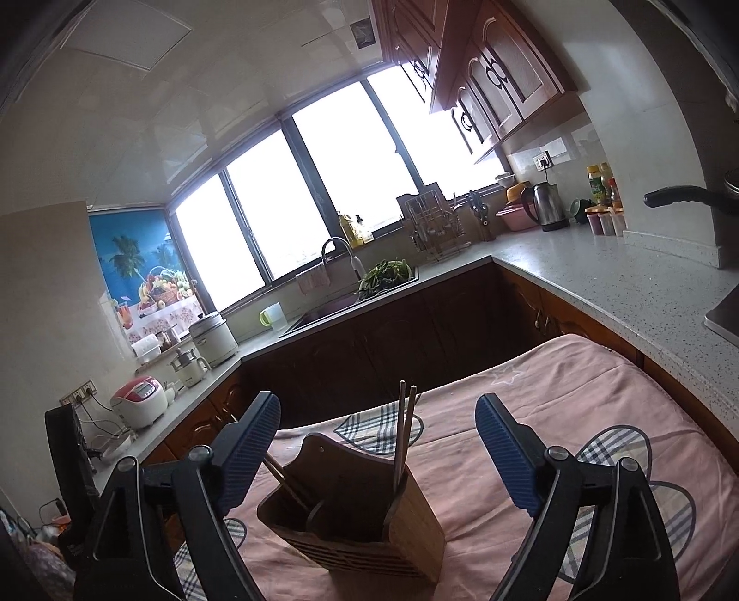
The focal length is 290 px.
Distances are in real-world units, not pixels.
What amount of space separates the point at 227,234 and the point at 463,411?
90.59 inches

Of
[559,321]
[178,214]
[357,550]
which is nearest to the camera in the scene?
[357,550]

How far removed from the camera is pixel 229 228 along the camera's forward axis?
2053 mm

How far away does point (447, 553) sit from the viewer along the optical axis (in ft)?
0.72

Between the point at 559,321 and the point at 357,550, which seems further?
the point at 559,321

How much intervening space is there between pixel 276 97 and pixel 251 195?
821mm

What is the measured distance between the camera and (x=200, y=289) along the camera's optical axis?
219.3cm

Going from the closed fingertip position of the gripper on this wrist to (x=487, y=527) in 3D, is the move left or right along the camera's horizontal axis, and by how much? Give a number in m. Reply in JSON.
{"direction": "right", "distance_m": 0.121}

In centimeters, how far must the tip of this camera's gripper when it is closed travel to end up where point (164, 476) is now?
9.7

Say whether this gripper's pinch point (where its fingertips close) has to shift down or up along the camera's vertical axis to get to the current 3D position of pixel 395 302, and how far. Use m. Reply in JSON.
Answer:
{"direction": "up", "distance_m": 0.102}

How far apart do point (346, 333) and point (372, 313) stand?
166 mm

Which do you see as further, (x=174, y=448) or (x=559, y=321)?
(x=174, y=448)

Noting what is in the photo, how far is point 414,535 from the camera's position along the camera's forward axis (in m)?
0.18

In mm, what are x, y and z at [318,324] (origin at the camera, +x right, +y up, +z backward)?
(-284, -35, -1389)

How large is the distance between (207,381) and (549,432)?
1534mm

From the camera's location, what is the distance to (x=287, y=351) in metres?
1.43

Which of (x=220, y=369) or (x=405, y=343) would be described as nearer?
(x=405, y=343)

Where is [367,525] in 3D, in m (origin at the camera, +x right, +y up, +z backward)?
(-0.007, -0.186, -0.205)

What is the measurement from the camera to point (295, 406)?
5.050ft

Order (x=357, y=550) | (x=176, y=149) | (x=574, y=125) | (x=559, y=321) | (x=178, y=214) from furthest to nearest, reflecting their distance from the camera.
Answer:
(x=178, y=214)
(x=176, y=149)
(x=574, y=125)
(x=559, y=321)
(x=357, y=550)

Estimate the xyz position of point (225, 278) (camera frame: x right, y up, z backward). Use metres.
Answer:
(-1.289, 0.337, -2.194)

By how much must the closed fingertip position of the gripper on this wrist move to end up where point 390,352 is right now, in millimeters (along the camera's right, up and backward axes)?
(69, -131, -1235)

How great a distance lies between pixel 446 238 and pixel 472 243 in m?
0.17

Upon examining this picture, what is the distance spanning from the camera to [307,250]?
2.05 metres

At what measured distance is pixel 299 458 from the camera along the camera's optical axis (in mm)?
246

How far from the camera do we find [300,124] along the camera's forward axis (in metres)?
1.75
